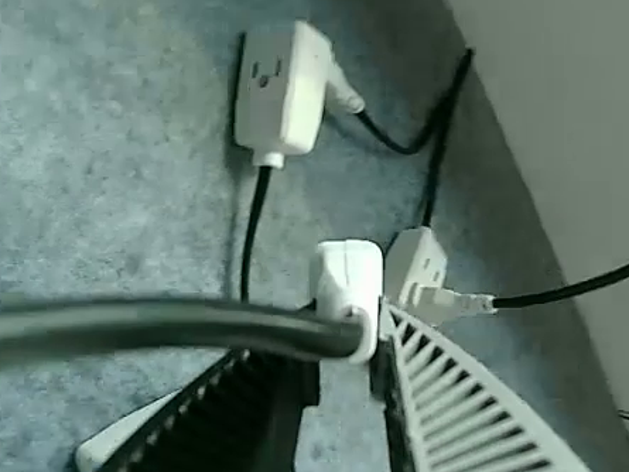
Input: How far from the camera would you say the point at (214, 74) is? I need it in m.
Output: approximately 0.256 meters
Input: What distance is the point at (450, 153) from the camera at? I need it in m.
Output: approximately 0.412 meters
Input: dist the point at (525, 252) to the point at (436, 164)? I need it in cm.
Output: approximately 16.7 centimeters
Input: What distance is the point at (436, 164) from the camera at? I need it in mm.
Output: approximately 391 millimeters
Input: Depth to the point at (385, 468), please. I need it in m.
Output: approximately 0.341 meters
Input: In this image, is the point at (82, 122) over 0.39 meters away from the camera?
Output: no
